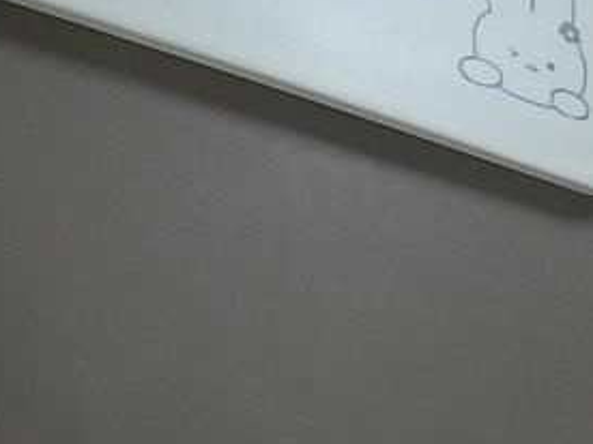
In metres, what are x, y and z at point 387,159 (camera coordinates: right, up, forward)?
(0.033, 0.023, 0.370)

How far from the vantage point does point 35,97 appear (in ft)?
1.080

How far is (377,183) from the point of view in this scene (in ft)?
1.198

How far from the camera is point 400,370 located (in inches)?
13.47

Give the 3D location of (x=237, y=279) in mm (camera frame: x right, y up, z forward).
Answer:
(-20, -19, 332)

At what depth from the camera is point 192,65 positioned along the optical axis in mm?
355

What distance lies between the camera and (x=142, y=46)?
1.149 ft

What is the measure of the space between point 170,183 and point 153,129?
0.019 meters

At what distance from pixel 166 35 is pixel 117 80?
0.074 ft

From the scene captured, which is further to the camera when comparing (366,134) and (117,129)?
(366,134)

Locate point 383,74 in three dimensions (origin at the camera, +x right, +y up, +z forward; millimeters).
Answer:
(32, 55, 380)

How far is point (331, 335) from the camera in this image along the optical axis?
33.8cm

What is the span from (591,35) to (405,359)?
0.566 ft

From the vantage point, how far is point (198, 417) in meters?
0.311

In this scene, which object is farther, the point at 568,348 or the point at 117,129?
the point at 568,348

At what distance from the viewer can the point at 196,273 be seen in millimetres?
328

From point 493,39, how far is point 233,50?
0.364 ft

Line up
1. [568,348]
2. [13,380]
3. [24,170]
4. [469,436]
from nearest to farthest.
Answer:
[13,380] < [24,170] < [469,436] < [568,348]

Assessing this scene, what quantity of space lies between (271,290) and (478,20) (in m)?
0.148

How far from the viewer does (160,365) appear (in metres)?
0.313

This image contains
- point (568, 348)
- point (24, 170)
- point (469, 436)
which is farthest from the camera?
point (568, 348)

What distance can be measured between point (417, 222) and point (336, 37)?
0.246 feet
